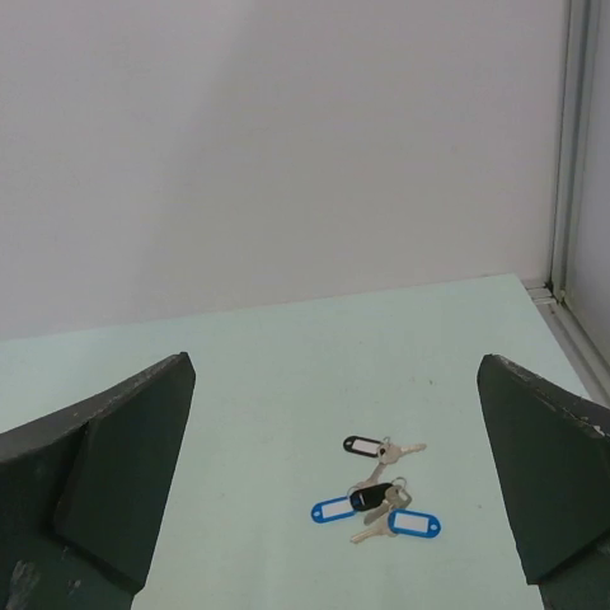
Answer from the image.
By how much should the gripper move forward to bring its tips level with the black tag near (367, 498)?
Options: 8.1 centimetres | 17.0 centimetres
8.1 centimetres

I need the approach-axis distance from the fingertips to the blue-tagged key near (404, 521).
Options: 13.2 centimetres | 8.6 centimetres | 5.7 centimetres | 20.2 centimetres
5.7 centimetres

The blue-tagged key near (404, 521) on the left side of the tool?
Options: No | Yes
No

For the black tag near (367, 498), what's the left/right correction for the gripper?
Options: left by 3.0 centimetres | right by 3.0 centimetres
right by 3.0 centimetres

